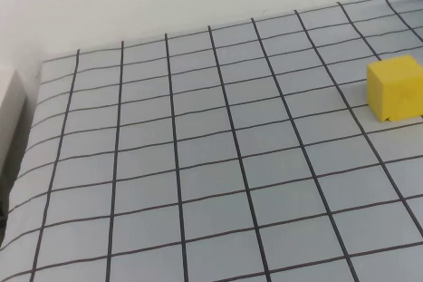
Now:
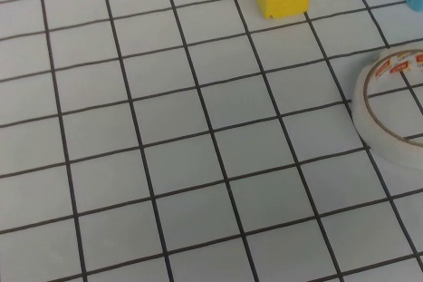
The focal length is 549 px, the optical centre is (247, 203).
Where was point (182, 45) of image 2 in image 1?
[299, 146]
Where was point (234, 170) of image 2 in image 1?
[355, 247]
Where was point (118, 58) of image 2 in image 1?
[237, 158]
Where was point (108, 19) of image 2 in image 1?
[230, 130]
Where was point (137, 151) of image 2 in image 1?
[252, 232]
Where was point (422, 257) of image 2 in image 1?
out of view
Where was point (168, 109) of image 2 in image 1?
[284, 196]
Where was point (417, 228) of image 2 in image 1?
out of view
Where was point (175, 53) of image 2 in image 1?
[291, 151]
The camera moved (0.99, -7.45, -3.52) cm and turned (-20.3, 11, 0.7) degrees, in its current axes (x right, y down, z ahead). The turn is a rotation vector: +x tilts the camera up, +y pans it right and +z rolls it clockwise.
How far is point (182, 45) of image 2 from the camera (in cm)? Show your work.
Same point in image 1: (299, 146)
Lens distortion: small
With the camera's turn undone = (299, 146) rotated by (20.3, -11, -0.7) degrees = (190, -68)
Shift in y = -68 − 45 = -113 px
Pixels from centre = -68 − 203 = -271 px
Depth = (focal length × move down − pixels from centre × move ahead) ÷ shift = (549 × (-7.45) − (-271) × (-3.52)) ÷ (-113) = (-4090.05 − 953.92) ÷ (-113) = -5043.97 ÷ (-113) = 44.6 cm
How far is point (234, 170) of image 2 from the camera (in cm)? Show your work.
Same point in image 1: (355, 247)
Lens distortion: small
With the camera's turn undone = (355, 247) rotated by (20.3, -11, -0.7) degrees = (248, 48)
Shift in y = 48 − 170 = -122 px
Pixels from centre = 48 − 203 = -155 px
Depth = (focal length × move down − pixels from centre × move ahead) ÷ shift = (549 × (-7.45) − (-155) × (-3.52)) ÷ (-122) = (-4090.05 − 545.6) ÷ (-122) = -4635.65 ÷ (-122) = 38.0 cm
